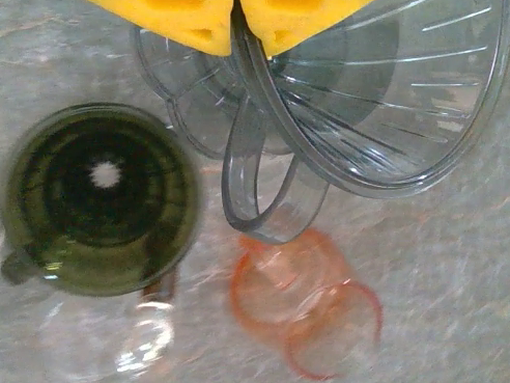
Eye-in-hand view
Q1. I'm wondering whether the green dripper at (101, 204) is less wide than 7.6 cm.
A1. no

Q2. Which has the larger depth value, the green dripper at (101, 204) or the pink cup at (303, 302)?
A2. the pink cup

